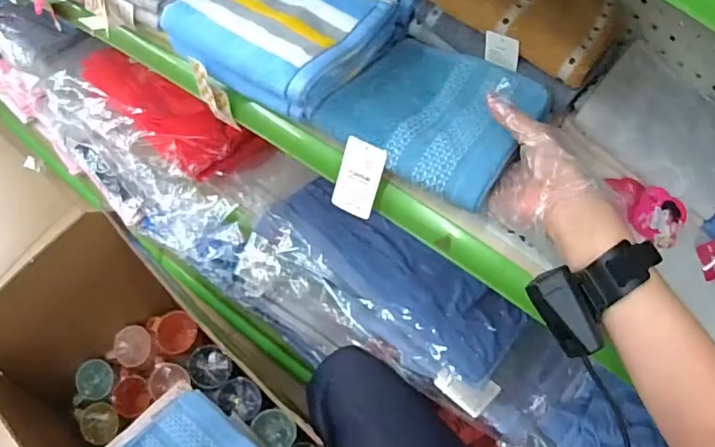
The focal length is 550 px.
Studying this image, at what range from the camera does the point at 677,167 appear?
489 millimetres

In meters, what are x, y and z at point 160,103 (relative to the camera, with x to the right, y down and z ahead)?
(-0.312, -0.195, 0.822)

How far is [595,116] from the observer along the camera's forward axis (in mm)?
514

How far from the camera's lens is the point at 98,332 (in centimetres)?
92.5

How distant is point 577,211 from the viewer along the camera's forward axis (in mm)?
389

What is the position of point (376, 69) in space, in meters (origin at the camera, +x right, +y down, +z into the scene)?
(0.019, -0.157, 0.541)

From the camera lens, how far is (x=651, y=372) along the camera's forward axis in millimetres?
361

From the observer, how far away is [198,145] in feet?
2.588

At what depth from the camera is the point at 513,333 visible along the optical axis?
66.7 centimetres

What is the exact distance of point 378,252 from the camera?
709 millimetres

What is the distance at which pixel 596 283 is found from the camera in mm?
383

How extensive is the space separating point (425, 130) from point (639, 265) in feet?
0.720

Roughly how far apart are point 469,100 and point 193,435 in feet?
1.618

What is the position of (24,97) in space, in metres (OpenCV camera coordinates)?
(-0.865, -0.348, 1.214)
